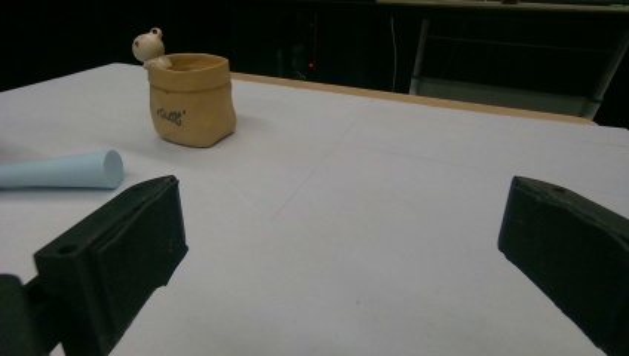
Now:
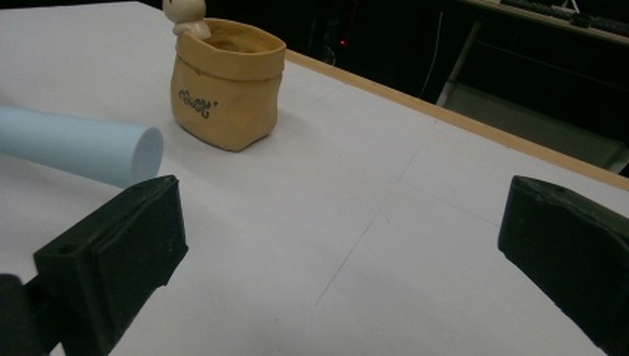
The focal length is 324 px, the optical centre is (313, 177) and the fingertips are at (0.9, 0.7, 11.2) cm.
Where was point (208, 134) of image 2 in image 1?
[184, 138]
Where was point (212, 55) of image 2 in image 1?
[174, 76]
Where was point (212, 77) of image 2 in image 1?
[178, 93]
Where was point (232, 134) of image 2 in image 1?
[201, 133]
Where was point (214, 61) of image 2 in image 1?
[176, 80]
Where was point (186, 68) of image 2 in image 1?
[158, 92]
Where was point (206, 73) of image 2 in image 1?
[173, 91]
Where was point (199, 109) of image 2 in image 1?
[173, 119]
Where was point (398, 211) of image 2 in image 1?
[336, 162]
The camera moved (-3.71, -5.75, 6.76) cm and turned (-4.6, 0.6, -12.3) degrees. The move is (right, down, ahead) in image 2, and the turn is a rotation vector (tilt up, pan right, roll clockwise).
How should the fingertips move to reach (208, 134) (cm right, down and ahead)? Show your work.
Same point in image 1: (184, 138)
Lens distortion: small
Without the rotation = (184, 138) rotated by (4.6, -0.6, 12.3) degrees = (192, 84)
Shift in y = 84 - 134 = -50 px
Pixels from centre = 84 - 177 = -93 px
Depth = (focal length · move down - pixels from centre · move ahead) / shift = (324 · (-5.75) - (-93) · 6.76) / (-50) = (-1863 - (-628.68)) / (-50) = -1234.32 / (-50) = 24.7 cm
Right of the camera = (x - centre x) · depth / focal length = (208 - 313) · 24.7 / 324 = -8.0 cm
Down from the camera = (y - centre y) · depth / focal length = (134 - 177) · 24.7 / 324 = -3.3 cm
Offset = (right, down, depth) - fingertips = (-8.0, -3.3, 24.7) - (0.9, 0.7, 11.2) = (-8.9, -4.0, 13.5) cm
Between the fingers? no
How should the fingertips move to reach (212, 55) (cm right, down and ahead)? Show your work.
Same point in image 1: (174, 76)
Lens distortion: small
Without the rotation = (174, 76) rotated by (4.6, -0.6, 12.3) degrees = (194, 17)
Shift in y = 17 - 55 = -38 px
Pixels from centre = 17 - 177 = -160 px
Depth = (focal length · move down - pixels from centre · move ahead) / shift = (324 · (-5.75) - (-160) · 6.76) / (-38) = (-1863 - (-1081.6)) / (-38) = -781.4 / (-38) = 20.6 cm
Right of the camera = (x - centre x) · depth / focal length = (212 - 313) · 20.6 / 324 = -6.4 cm
Down from the camera = (y - centre y) · depth / focal length = (55 - 177) · 20.6 / 324 = -7.8 cm
Offset = (right, down, depth) - fingertips = (-6.4, -7.8, 20.6) - (0.9, 0.7, 11.2) = (-7.3, -8.5, 9.4) cm
Between the fingers? no
